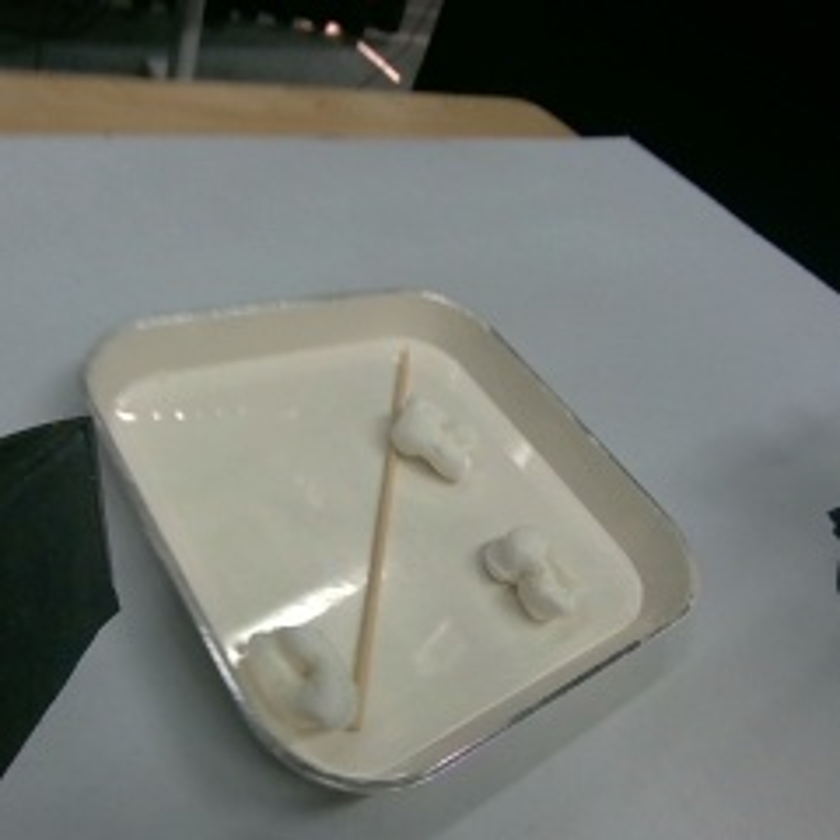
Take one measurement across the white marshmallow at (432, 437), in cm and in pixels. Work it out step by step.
Physical size ≈ 2.6 cm
Endpoints: (401, 418), (470, 460)
Size in pixels = sqrt((470 - 401)^2 + (460 - 418)^2) = 81 px
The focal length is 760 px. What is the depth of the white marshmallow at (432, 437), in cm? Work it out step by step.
Depth = focal length * physical size / size in pixels = 760 * 2.6 / 81 = 24.4 cm
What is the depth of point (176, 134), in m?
0.347
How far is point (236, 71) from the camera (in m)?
1.922
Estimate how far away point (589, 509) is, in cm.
25.5
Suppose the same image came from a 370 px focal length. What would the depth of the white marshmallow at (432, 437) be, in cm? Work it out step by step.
Depth = focal length * physical size / size in pixels = 370 * 2.6 / 81 = 11.9 cm
